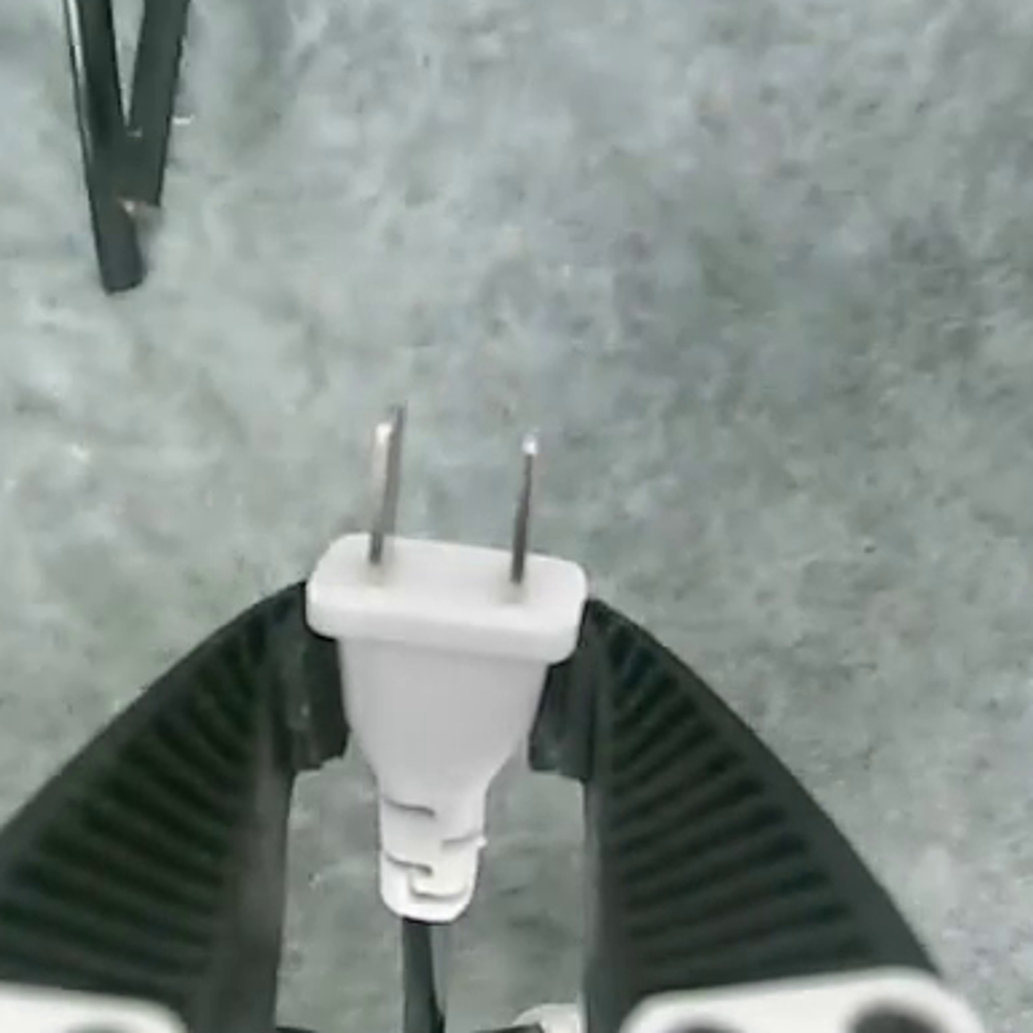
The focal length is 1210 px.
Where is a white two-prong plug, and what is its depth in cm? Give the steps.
Location: (452, 631)
Edges: (308, 612), (537, 705)
Apparent size = √((537 − 308)² + (705 − 612)²) = 247 px
Actual size ≈ 2.5 cm
Distance = focal length × actual size ÷ apparent size = 1210 × 2.5 ÷ 247 = 12.2 cm
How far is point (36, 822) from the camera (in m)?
0.092
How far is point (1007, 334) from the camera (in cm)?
17.8
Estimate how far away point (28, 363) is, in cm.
16.5
